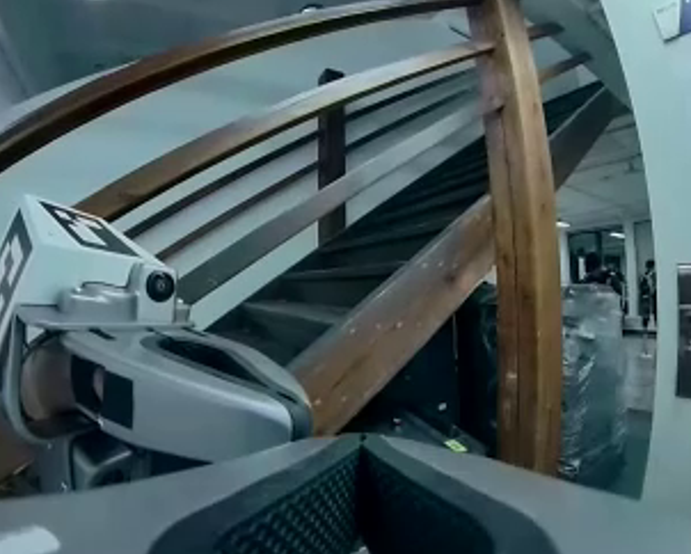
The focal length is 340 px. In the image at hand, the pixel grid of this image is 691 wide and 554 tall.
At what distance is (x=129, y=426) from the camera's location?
0.117 m

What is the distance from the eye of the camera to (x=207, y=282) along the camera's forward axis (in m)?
0.603

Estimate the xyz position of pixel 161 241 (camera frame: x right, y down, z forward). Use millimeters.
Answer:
(-1036, -195, 1838)

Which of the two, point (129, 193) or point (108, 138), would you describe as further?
point (108, 138)

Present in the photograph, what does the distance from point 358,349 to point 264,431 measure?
71.3cm

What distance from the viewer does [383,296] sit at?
2.802 feet

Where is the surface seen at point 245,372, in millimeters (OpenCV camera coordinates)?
(-44, 42, 149)

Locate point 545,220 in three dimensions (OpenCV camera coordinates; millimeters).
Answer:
(618, -174, 962)

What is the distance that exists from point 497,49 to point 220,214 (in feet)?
5.453

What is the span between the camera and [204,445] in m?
0.115

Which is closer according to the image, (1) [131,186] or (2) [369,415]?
(1) [131,186]

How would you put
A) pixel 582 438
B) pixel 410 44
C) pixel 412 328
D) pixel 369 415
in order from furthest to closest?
1. pixel 410 44
2. pixel 582 438
3. pixel 369 415
4. pixel 412 328

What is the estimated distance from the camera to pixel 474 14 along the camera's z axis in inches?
40.95

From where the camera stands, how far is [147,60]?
510mm

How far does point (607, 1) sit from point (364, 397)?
53.57 inches

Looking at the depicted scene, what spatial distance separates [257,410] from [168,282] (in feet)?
0.358

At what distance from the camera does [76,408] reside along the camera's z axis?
14.3 cm

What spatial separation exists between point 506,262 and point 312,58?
2.209 meters

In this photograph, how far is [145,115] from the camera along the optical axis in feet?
6.357

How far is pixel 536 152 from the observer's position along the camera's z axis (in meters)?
0.962

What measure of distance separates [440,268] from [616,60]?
6.165ft

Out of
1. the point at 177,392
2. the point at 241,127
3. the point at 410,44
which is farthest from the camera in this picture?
the point at 410,44

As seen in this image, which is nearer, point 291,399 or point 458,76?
point 291,399
